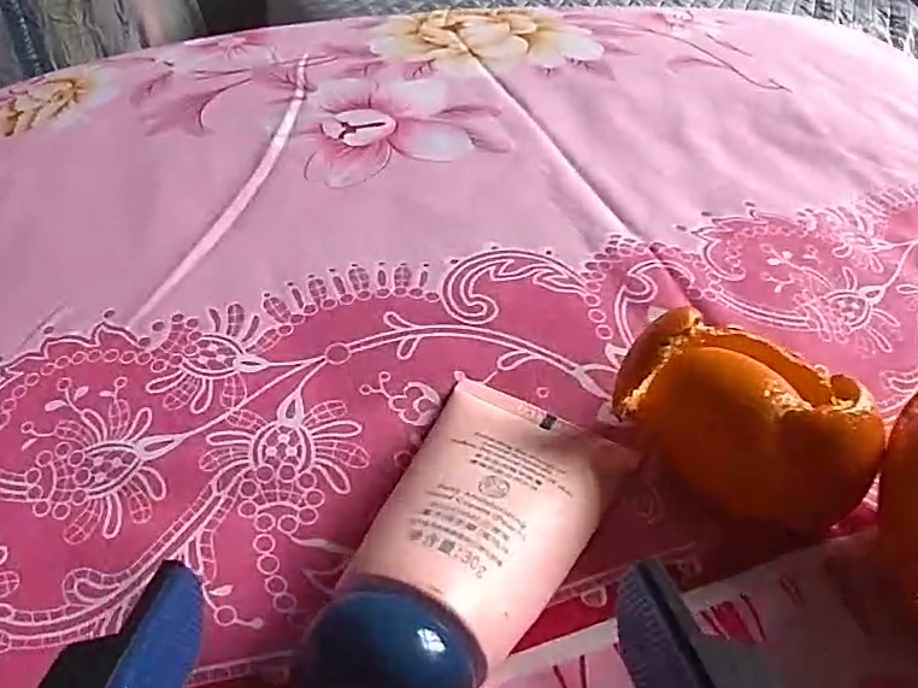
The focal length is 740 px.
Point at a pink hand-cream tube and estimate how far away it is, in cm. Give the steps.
Location: (498, 505)
Endpoints: (373, 524), (533, 621)
Apparent size = sqrt((533 - 373)^2 + (621 - 524)^2) = 187 px
Real size: about 3.7 cm
Depth = focal length * real size / apparent size = 740 * 3.7 / 187 = 14.6 cm
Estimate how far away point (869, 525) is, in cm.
16.0
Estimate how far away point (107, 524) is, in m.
0.17
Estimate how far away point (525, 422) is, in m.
0.18
